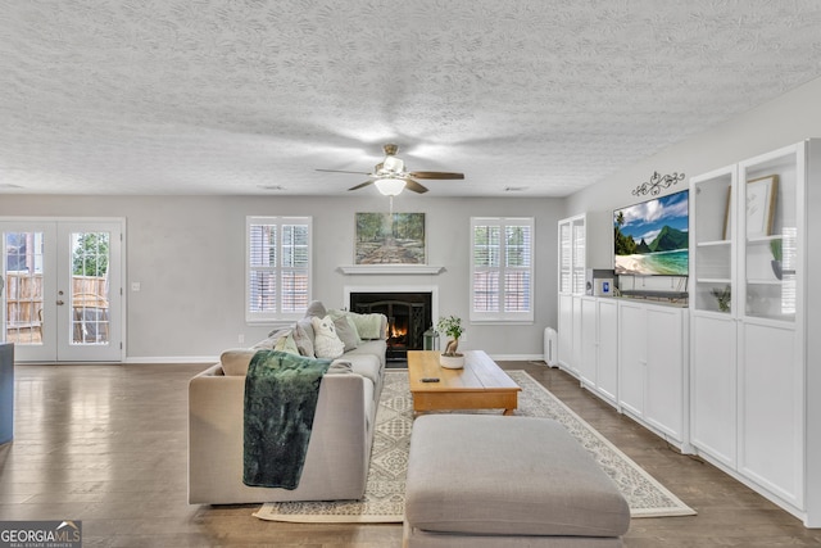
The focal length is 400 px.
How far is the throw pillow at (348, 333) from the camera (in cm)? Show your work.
Edges: (340, 315), (353, 349)
Physical size ~ 41.1 cm
Size in the image = sqrt((353 - 340)**2 + (349 - 315)**2) = 36 px
Distance from the camera = focal length * physical size / size in the image = 400 * 41.1 / 36 = 456.7 cm
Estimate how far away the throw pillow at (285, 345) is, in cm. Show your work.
Edges: (272, 347), (297, 347)
Physical size ~ 20.0 cm
Size in the image = 297 - 272 = 25 px
Distance from the camera = focal length * physical size / size in the image = 400 * 20.0 / 25 = 320.0 cm
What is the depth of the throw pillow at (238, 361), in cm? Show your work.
Edges: (220, 356), (252, 356)
Physical size ~ 19.5 cm
Size in the image = 252 - 220 = 32 px
Distance from the camera = focal length * physical size / size in the image = 400 * 19.5 / 32 = 243.8 cm
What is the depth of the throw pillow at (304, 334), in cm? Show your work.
Edges: (303, 318), (311, 356)
Physical size ~ 34.3 cm
Size in the image = sqrt((311 - 303)**2 + (356 - 318)**2) = 39 px
Distance from the camera = focal length * physical size / size in the image = 400 * 34.3 / 39 = 351.8 cm
